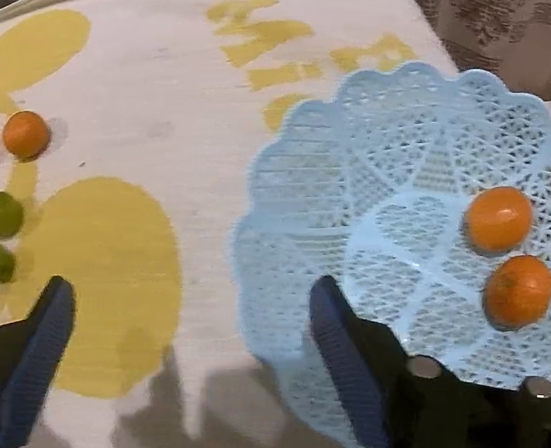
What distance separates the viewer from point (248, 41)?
0.318 metres

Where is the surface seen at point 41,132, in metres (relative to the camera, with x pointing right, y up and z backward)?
(-0.185, 0.071, -0.298)

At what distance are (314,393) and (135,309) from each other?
0.412ft

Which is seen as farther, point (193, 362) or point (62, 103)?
point (62, 103)

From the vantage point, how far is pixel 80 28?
1.221 feet

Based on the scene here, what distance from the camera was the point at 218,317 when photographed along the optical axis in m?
0.236

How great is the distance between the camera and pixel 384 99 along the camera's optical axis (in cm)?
23.8

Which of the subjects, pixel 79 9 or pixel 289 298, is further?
pixel 79 9

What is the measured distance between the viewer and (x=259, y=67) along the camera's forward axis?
0.308 meters

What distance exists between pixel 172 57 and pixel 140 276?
0.604ft

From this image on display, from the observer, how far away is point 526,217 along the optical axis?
212 millimetres

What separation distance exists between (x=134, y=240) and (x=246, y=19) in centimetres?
20.4

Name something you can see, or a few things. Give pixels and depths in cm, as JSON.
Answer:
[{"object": "basket", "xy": [400, 151], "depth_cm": 25.1}]

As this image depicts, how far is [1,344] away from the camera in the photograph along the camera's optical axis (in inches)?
3.01

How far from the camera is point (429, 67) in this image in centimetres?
22.8

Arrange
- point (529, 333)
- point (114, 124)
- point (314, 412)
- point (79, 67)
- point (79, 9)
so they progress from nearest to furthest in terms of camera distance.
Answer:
point (314, 412), point (529, 333), point (114, 124), point (79, 67), point (79, 9)

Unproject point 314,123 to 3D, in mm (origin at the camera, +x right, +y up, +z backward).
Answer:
(22, 54, -226)

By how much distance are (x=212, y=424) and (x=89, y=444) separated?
0.076 meters
